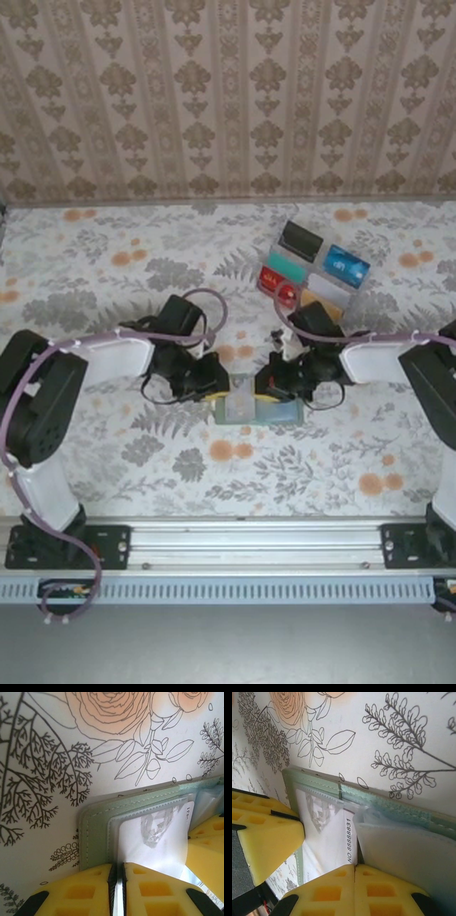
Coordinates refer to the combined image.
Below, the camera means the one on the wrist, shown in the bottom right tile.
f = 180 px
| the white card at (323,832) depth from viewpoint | 10.5 cm |
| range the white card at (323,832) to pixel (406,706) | 7.5 cm |
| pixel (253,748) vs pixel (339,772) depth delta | 8.0 cm |
